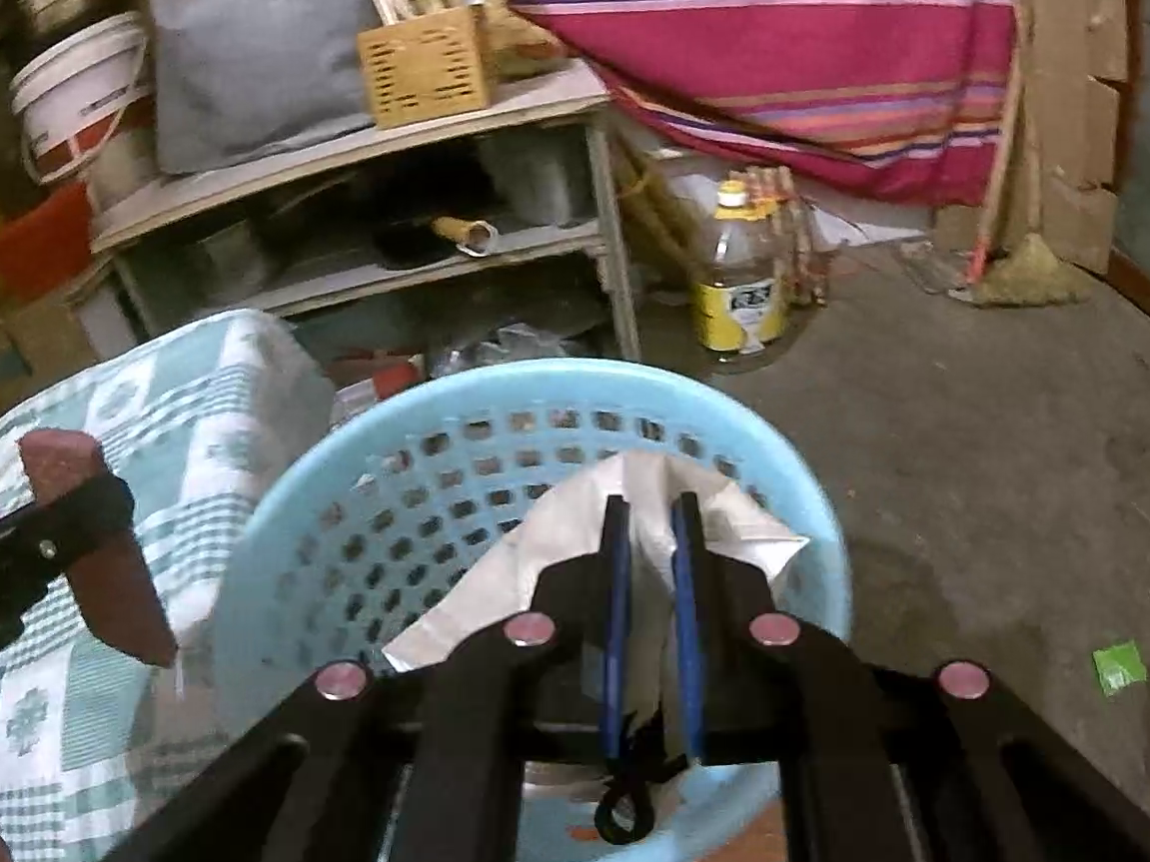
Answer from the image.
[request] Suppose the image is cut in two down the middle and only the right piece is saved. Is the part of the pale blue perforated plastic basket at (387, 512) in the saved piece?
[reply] no
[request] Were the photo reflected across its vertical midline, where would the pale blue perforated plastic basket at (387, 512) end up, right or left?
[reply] right
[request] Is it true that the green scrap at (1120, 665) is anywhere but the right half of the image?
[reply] no
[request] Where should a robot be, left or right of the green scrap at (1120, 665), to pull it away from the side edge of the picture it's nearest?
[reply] left
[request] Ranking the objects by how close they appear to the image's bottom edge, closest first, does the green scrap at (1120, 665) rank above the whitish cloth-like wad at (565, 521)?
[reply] yes
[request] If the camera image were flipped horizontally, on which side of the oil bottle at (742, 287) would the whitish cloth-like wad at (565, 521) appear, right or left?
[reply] right
